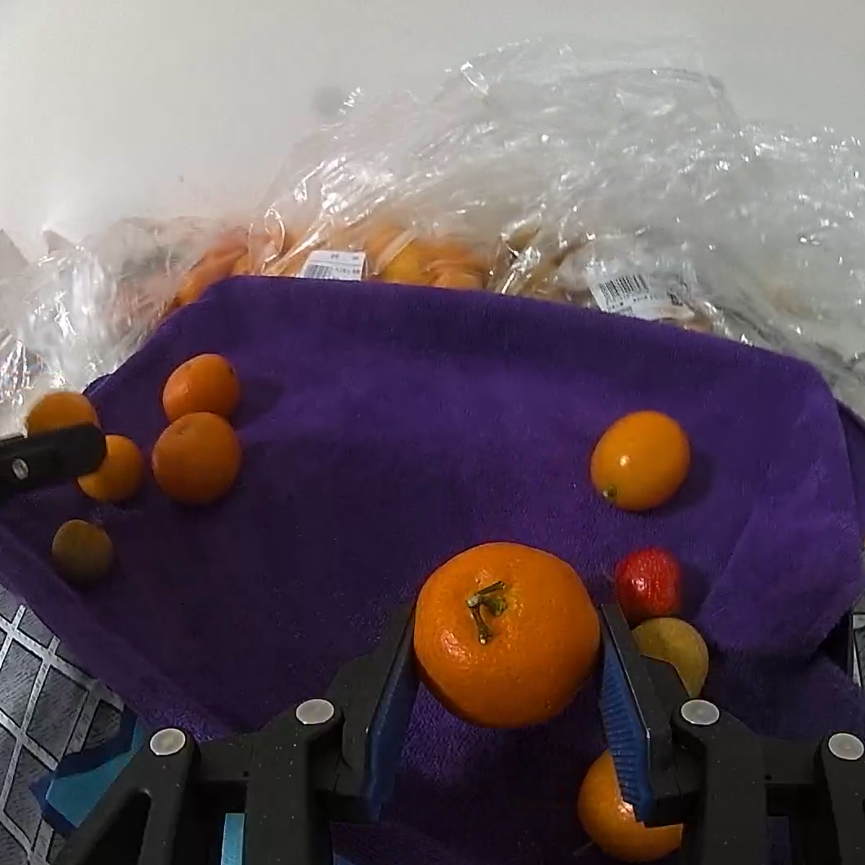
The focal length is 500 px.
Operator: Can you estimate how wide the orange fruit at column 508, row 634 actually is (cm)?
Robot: 3.8 centimeters
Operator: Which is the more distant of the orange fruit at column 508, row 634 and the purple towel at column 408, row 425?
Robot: the purple towel
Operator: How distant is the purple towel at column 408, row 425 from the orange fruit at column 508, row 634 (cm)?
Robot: 13.3 centimeters
